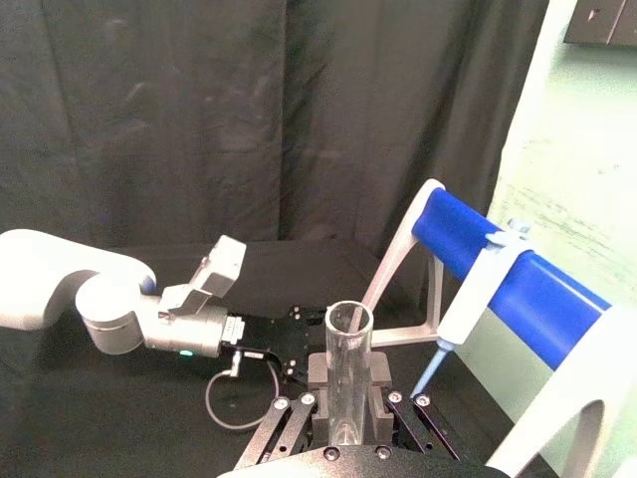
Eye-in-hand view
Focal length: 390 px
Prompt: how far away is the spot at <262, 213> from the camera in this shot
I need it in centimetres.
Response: Roughly 84.0 cm.

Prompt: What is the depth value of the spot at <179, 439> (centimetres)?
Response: Roughly 44.0 cm.

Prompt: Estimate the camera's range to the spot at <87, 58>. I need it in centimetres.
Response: Roughly 62.8 cm.

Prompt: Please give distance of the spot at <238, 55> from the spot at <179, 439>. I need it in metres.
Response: Roughly 0.594 m.

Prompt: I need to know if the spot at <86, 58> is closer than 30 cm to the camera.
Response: No.

